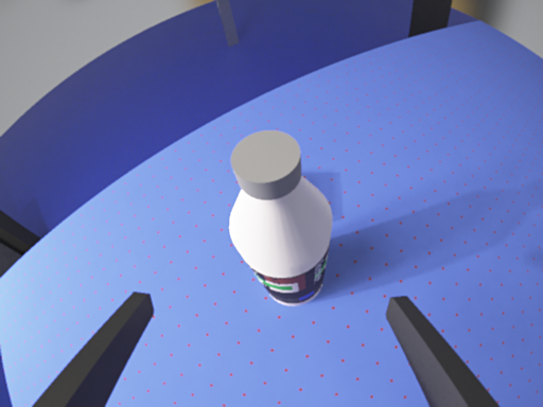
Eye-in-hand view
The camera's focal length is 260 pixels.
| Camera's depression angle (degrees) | 58 |
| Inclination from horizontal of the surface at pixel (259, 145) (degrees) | 0 |
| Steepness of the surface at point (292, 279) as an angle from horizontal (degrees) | 90 |
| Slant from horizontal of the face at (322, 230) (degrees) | 64 |
